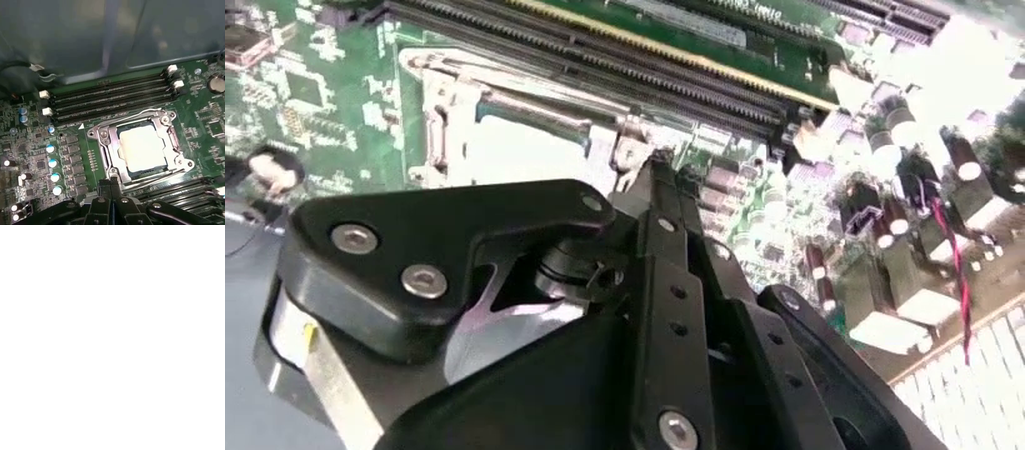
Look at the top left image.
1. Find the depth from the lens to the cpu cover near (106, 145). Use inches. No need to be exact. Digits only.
8
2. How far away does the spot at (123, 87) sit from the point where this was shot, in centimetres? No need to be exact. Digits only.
22
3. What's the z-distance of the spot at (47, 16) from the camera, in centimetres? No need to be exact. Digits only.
13
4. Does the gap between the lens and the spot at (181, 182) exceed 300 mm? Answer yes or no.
no
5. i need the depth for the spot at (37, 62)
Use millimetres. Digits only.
170
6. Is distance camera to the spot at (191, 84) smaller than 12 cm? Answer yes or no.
no
